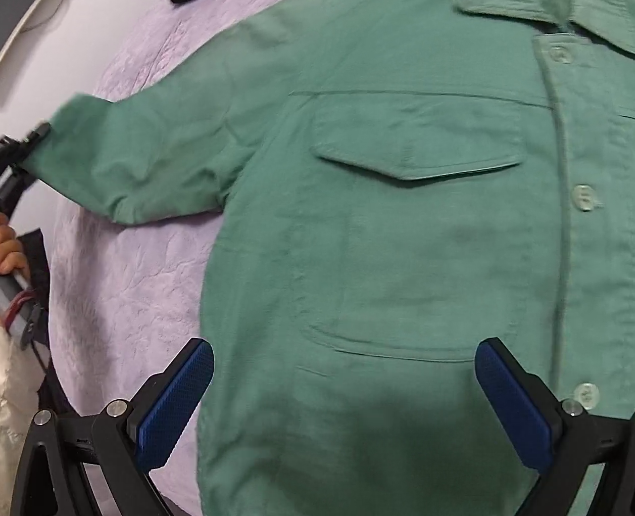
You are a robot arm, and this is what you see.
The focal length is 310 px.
distance from the purple bed cover seen at column 139, row 282 to the surface at column 306, row 426: 25 cm.
distance from the green button shirt seen at column 427, row 232 to the surface at column 319, row 142: 8 cm.
distance from the surface at column 335, row 359 to the surface at column 258, row 208: 10 cm.
